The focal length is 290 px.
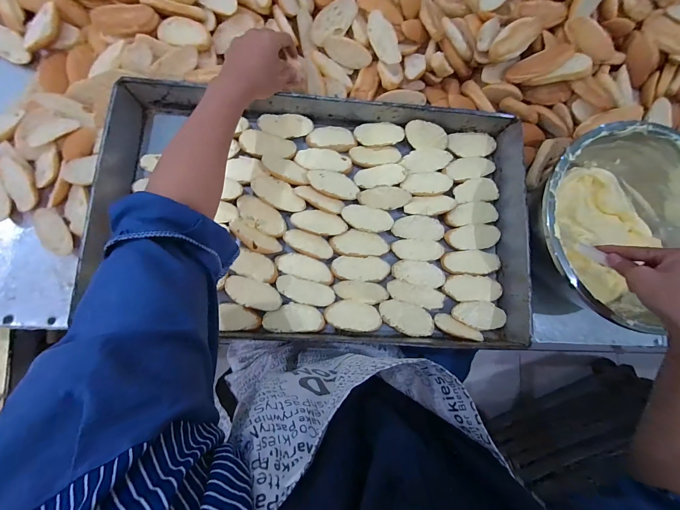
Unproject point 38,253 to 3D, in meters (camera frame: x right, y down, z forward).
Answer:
(-0.458, -0.003, 0.436)

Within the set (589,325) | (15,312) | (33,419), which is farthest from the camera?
(589,325)

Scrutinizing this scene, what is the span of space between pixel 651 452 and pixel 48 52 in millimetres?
989

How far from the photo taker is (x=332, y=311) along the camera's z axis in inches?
17.10

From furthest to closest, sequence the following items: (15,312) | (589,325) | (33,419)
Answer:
(589,325) → (15,312) → (33,419)

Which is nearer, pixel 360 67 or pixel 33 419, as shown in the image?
pixel 33 419

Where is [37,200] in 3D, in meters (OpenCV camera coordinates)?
(-0.455, -0.081, 0.432)

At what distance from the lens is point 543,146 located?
488 millimetres

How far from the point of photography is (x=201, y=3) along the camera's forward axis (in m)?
0.463

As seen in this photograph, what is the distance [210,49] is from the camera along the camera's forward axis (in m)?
0.458

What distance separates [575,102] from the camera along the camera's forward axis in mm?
475

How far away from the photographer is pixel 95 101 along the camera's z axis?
44.7 cm

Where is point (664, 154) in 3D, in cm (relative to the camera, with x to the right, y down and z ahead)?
(48.4, -15.0, 42.8)

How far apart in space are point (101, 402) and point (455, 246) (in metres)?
0.458

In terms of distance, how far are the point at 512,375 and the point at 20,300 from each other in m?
1.369

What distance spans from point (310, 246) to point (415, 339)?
21.0 centimetres

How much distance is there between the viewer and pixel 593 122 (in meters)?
0.464

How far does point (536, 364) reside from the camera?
3.586 ft

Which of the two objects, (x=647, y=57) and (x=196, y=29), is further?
(x=647, y=57)

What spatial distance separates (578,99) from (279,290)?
575 mm

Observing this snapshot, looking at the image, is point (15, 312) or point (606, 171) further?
point (606, 171)

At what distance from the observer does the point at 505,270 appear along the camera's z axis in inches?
18.26

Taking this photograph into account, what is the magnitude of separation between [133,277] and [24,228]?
38.6 cm
